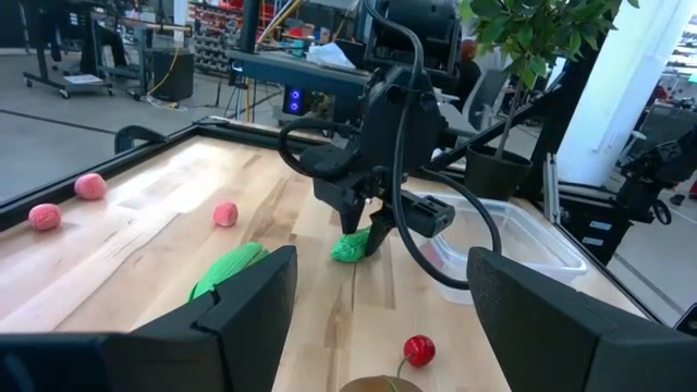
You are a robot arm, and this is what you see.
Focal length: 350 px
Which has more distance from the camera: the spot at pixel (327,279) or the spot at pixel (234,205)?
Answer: the spot at pixel (234,205)
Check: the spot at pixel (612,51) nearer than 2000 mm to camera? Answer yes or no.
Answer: no
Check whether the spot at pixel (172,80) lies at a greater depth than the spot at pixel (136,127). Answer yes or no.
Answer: yes
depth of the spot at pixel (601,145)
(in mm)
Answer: 3510 mm
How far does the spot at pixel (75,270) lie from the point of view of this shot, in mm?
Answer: 318 mm
